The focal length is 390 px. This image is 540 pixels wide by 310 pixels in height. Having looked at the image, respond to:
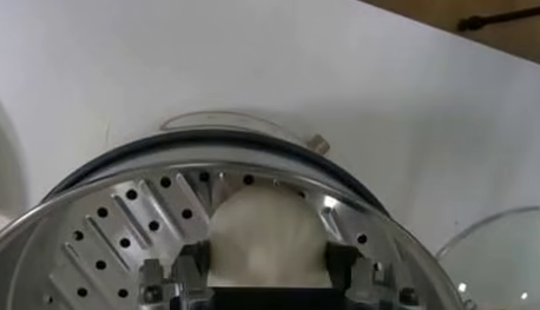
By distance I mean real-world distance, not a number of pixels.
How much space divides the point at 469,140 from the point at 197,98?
30.2 centimetres

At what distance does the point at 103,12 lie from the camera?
35.1 cm

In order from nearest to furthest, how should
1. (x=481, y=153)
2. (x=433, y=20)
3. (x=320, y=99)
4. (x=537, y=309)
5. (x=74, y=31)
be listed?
(x=74, y=31), (x=320, y=99), (x=481, y=153), (x=537, y=309), (x=433, y=20)

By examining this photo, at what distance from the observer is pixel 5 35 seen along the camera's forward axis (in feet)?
1.118

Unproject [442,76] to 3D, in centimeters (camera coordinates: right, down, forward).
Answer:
(18.2, -8.3, 42.4)

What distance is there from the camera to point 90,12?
349 millimetres

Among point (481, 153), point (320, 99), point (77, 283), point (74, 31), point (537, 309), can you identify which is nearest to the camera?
point (77, 283)

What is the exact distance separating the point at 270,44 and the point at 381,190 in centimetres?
19.9

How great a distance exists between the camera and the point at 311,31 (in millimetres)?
391

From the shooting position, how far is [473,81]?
0.431m

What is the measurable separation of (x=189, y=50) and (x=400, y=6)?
3.125 ft

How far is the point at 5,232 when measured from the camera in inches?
6.58

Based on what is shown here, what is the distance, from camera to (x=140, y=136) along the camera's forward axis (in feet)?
1.252

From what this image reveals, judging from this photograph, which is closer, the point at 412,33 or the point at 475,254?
the point at 412,33

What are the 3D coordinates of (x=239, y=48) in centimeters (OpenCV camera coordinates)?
(-3.0, -10.3, 38.1)

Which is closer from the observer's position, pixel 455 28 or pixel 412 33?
pixel 412 33

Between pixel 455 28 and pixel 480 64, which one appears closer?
pixel 480 64

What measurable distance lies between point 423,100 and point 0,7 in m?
0.420

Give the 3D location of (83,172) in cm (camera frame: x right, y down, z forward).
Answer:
(-8.8, 0.8, 17.8)

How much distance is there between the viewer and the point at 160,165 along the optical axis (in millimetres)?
175

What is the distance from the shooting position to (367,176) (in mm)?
432

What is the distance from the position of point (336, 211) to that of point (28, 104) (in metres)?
0.299

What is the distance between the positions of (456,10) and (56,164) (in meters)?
1.192
